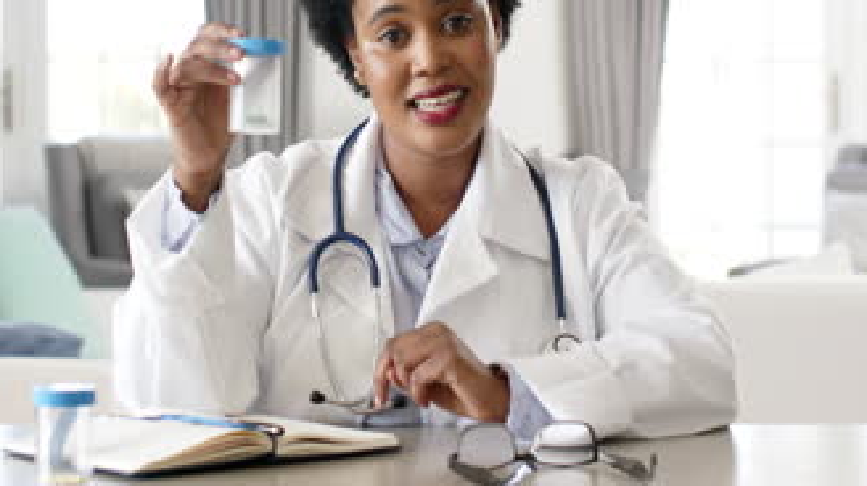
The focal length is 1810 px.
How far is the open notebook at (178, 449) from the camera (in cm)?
168.6
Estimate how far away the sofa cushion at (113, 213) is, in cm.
750.0
